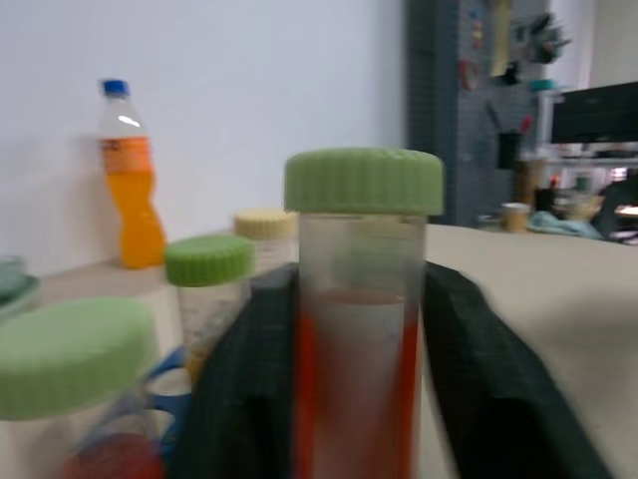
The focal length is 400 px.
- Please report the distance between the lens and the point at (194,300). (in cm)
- It's roughly 17.0 cm from the lens.
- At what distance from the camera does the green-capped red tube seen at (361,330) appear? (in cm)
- Its depth is about 8.7 cm.
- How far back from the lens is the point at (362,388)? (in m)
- Maybe 0.089 m.
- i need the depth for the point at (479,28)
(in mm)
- Maybe 1045 mm.
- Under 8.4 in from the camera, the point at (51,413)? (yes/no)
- Yes.
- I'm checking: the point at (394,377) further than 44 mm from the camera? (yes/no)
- Yes.
